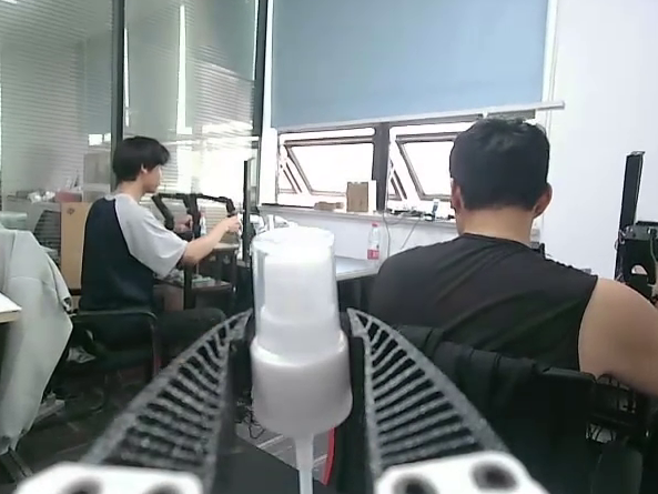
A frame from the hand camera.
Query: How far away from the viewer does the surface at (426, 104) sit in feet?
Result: 7.2 ft
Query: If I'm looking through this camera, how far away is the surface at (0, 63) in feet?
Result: 6.9 ft
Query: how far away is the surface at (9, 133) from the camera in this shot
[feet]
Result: 7.1 ft
